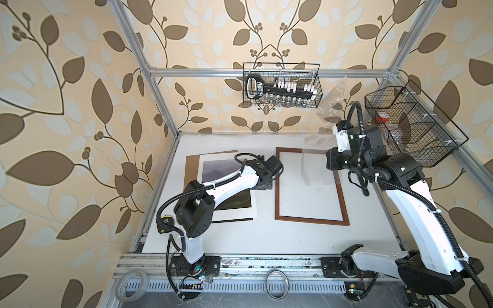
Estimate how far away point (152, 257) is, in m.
0.79
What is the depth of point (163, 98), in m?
1.06
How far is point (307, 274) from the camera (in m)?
0.74
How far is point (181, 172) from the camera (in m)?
1.05
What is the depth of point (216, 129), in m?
1.24
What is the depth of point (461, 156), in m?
0.60
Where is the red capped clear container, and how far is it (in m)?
(382, 115), 0.894 m
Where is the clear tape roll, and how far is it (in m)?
(131, 285), 0.719 m
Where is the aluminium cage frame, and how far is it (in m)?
(388, 75), 0.929 m
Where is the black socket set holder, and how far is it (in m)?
(256, 87), 0.864 m
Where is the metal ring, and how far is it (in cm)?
(285, 274), 74.8 cm
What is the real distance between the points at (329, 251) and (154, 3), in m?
1.24
